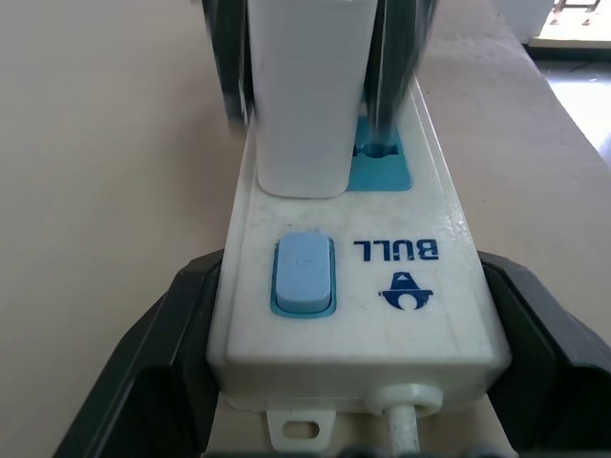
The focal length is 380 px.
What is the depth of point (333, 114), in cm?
8.3
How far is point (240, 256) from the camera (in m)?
0.085
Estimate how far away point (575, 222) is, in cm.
13.3
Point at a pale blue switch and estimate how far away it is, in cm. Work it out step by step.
Position in the image: (304, 253)
Edges: (275, 273), (332, 273)
Span in pixels = 332 - 275 = 57 px
Real span: about 1.2 cm
Depth = focal length * real span / span in pixels = 380 * 1.2 / 57 = 8.0 cm
